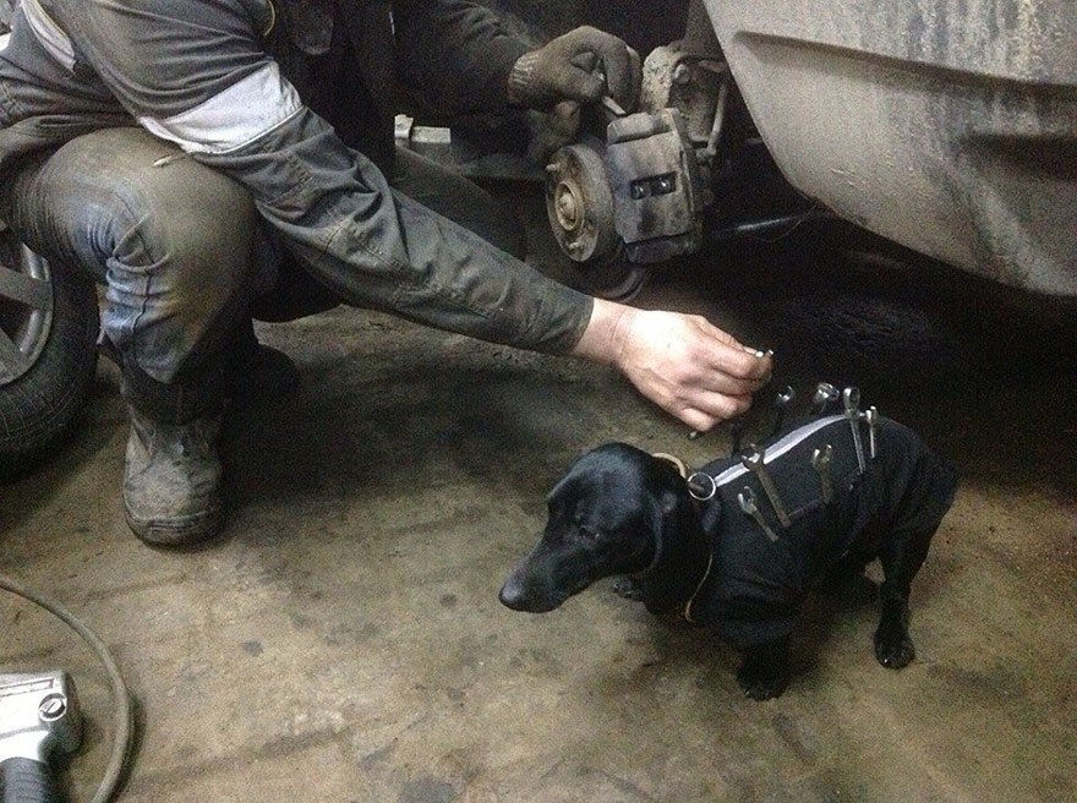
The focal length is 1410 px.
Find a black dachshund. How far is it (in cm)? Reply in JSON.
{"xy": [749, 533], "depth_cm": 136.7}
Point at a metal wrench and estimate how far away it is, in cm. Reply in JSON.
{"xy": [854, 422], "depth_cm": 141.3}
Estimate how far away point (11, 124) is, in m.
1.549
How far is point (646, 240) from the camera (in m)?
1.761
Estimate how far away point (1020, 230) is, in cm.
129.9
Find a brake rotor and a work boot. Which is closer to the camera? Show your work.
Brake rotor: at (580, 203), depth ≈ 178.1 cm
Work boot: at (173, 480), depth ≈ 161.5 cm
Depths: 161.5 < 178.1
Answer: work boot
